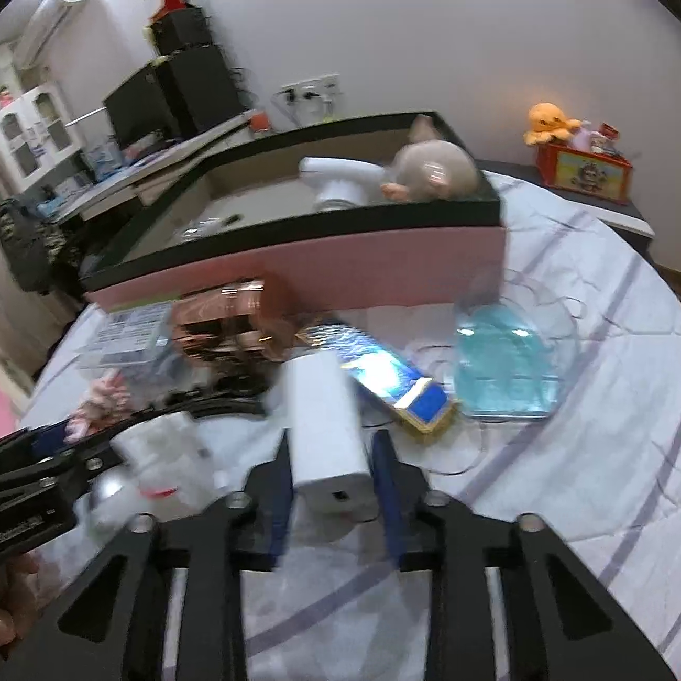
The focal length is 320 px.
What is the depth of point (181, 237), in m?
0.30
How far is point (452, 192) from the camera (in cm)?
12.0
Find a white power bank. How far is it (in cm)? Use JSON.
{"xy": [329, 462], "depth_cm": 8.6}
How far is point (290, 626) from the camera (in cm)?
8.7
